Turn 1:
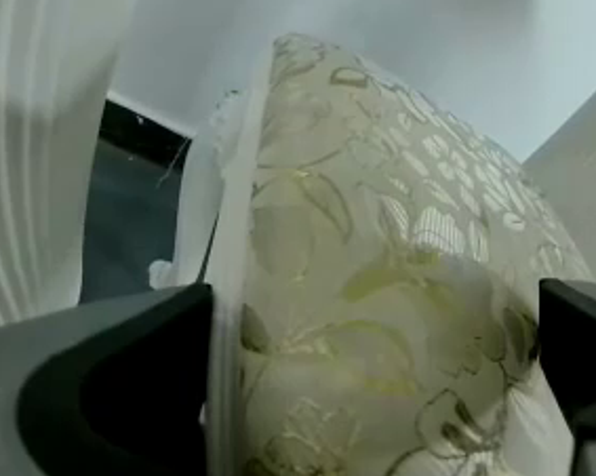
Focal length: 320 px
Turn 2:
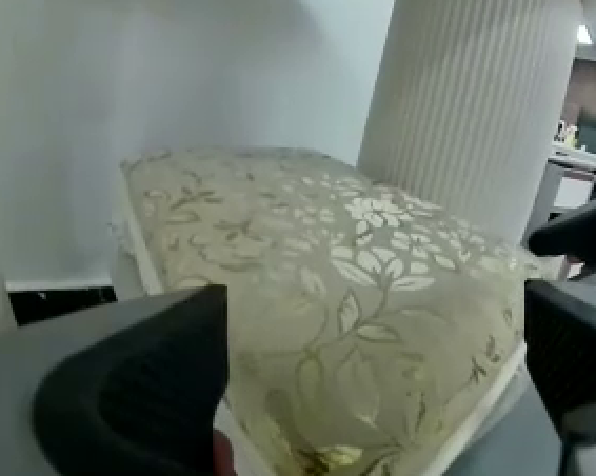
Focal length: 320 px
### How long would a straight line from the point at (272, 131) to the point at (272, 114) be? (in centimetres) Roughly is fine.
4 centimeters.

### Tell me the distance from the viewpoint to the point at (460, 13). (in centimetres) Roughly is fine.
26 centimeters.

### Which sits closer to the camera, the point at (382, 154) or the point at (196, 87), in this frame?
The point at (382, 154).

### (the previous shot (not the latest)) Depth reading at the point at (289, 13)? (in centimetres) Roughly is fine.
39 centimeters.

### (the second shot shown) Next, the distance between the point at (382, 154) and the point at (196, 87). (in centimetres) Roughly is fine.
35 centimeters.

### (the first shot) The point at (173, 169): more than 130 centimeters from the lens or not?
Nope.

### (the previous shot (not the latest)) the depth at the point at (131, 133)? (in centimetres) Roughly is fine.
58 centimeters.

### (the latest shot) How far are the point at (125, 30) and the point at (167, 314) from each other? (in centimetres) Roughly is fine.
51 centimeters.

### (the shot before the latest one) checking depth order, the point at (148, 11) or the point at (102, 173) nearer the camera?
The point at (148, 11).

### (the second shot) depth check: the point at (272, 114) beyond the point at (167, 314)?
Yep.

